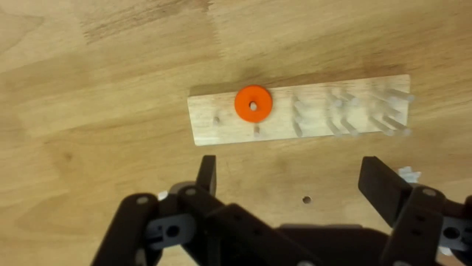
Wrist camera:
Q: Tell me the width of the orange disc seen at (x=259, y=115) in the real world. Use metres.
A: It measures about 0.037 metres.
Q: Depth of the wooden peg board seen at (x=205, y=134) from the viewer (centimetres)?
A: Somewhere near 28.9 centimetres.
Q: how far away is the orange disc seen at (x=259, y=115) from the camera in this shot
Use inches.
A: The camera is 10.4 inches from the orange disc seen at (x=259, y=115).
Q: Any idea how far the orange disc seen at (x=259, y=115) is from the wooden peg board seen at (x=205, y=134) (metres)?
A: 0.064 metres or so.
